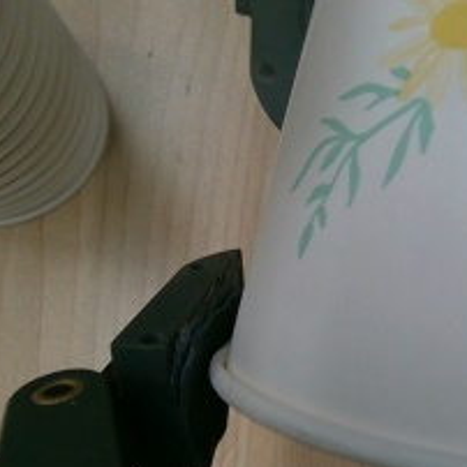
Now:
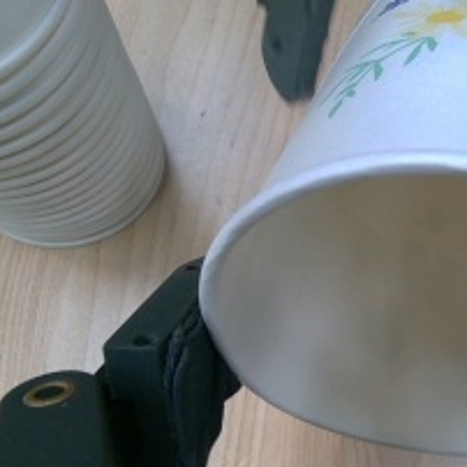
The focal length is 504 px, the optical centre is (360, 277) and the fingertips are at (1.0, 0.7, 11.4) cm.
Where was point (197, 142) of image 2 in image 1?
[146, 89]
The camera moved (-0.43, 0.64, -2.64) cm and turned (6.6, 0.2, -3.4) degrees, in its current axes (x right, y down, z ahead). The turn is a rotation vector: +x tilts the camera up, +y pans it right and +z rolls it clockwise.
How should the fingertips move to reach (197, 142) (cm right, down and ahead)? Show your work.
Match in image 1: (146, 89)
Lens distortion: small
Corrected for the turn = (146, 89) rotated by (-6.6, -0.2, 3.4) degrees = (161, 141)
Disparity in x = 161 - 197 = -36 px
Pixels from centre = 161 - 360 = -199 px
Depth = (focal length * move right - pixels from centre * move ahead) / disparity = (504 * (-0.43) - (-199) * (-2.64)) / (-36) = (-216.72 - 525.36) / (-36) = -742.08 / (-36) = 20.6 cm
Right of the camera = (x - centre x) * depth / focal length = (197 - 360) * 20.6 / 504 = -6.7 cm
Down from the camera = (y - centre y) * depth / focal length = (142 - 277) * 20.6 / 504 = -5.5 cm
From the fingertips = (right, down, depth) - fingertips = (-6.7, -5.5, 20.6) - (1.0, 0.7, 11.4) = (-7.7, -6.2, 9.2) cm
If I closed now, would that point be between the fingertips? no
